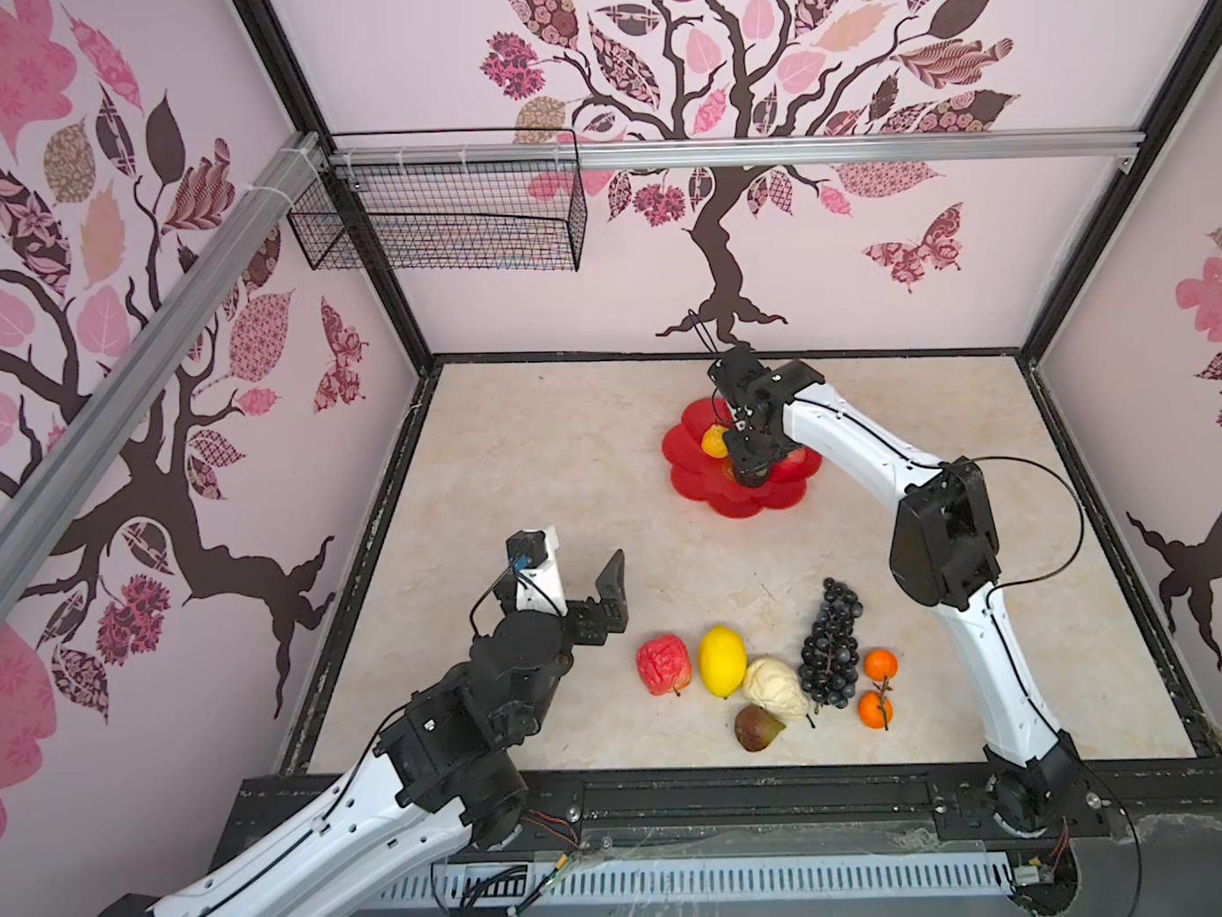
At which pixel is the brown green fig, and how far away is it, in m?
(756, 728), 0.773 m
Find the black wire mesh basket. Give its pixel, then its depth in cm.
(432, 196), 95.2 cm
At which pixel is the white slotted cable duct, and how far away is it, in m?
(984, 881), 0.712 m
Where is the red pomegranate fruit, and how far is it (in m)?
(665, 664), 0.807 m
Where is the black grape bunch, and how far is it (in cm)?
(828, 658), 84.1 cm
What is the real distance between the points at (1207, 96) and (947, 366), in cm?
53.2
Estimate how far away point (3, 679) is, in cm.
51.9
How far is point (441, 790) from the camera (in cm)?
52.7
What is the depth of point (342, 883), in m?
0.557
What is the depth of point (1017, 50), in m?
0.865
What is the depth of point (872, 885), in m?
0.711
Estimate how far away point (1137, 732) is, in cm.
80.8
